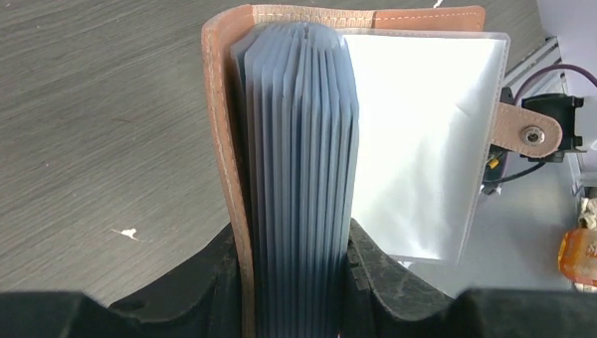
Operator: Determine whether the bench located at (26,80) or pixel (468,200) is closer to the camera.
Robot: pixel (468,200)
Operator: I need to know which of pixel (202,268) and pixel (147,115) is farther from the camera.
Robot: pixel (147,115)
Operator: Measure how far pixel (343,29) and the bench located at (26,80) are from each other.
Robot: ~276 mm
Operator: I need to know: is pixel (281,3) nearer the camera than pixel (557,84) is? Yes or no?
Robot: yes
